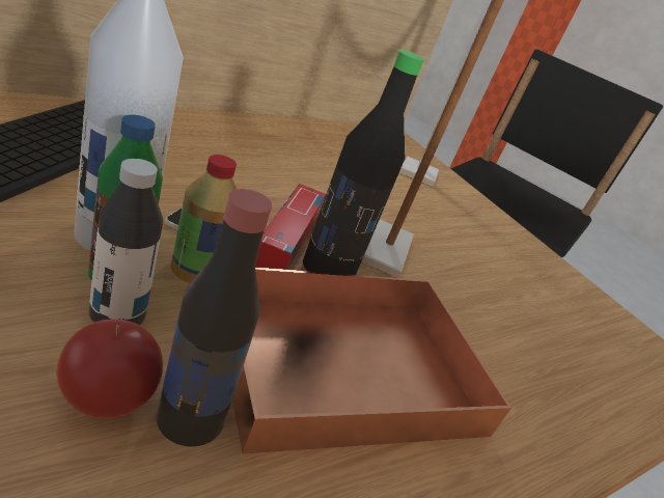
Depth-wise, which is further back, the tray @ column 358, row 366 or the point at column 630, row 283?
=> The point at column 630, row 283.
How far off is the point at column 131, row 481 from whoever took this picture (meters)?
=> 0.434 m.
The point at column 352, row 285 vs the point at column 481, row 427: is the first one farther from the camera?
=> Yes.
What is the distance between the camera and the bottle @ column 202, row 217 (meters)?
=> 0.601 m.
